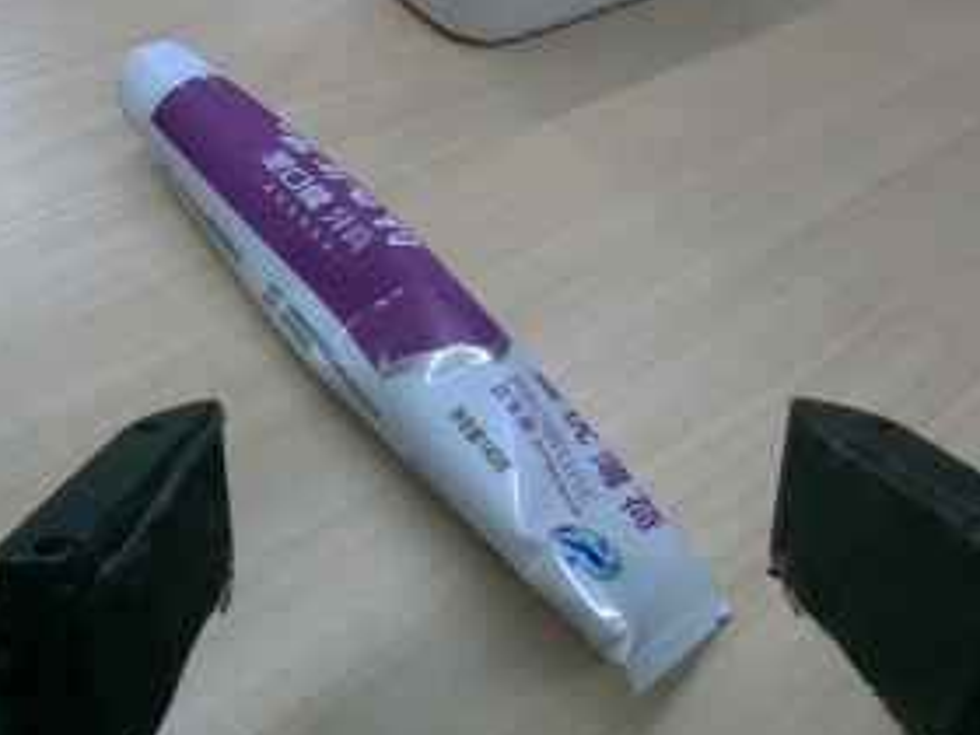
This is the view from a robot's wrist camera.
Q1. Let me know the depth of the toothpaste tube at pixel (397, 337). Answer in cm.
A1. 15.4

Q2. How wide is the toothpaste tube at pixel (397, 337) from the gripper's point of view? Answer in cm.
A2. 3.3

